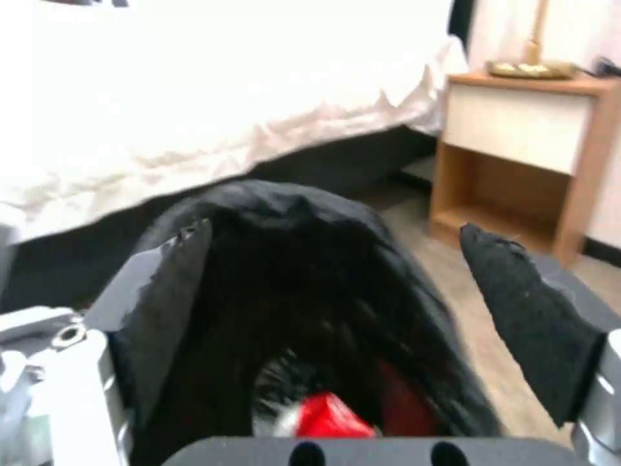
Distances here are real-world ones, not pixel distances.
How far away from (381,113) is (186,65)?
538 mm

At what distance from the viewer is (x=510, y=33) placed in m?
1.14

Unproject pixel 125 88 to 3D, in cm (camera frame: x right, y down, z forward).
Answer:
(-30.0, -17.7, 50.6)

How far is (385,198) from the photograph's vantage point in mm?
1463

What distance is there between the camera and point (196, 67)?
57.3 cm

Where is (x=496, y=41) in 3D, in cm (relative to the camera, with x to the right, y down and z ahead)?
(69.7, -54.4, 117.6)

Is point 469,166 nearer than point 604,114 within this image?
No

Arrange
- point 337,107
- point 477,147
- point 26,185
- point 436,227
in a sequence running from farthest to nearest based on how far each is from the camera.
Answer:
point 436,227 → point 477,147 → point 337,107 → point 26,185

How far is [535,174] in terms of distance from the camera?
44.00 inches

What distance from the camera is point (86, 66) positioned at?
47.7 centimetres

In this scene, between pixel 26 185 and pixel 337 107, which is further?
pixel 337 107

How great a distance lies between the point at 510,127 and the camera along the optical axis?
2.941 ft

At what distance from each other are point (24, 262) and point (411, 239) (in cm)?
106.8

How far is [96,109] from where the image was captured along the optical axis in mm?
487

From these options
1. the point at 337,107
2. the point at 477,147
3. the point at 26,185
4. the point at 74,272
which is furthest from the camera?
the point at 477,147

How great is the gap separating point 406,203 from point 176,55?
1097 millimetres

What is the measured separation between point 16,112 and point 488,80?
41.60 inches

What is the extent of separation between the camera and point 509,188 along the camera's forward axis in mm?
1193

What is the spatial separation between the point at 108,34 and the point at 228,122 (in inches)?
8.38

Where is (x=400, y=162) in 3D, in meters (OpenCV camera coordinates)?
(0.316, -0.189, 1.110)

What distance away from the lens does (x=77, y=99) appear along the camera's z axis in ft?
1.55

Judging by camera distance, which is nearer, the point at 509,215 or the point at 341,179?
the point at 341,179

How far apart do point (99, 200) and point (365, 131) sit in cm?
64.4
